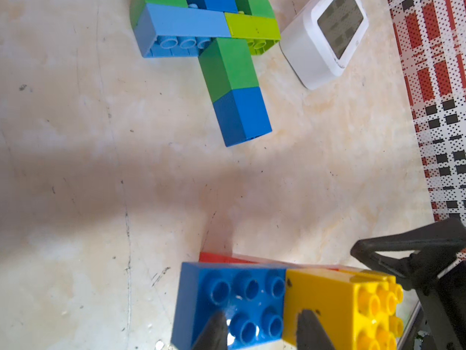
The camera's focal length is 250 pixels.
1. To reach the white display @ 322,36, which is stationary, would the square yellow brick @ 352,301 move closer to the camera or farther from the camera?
farther
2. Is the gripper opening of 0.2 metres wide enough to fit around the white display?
yes
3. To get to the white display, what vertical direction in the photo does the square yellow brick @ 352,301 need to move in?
up
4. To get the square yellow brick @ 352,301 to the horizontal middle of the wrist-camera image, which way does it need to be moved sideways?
left
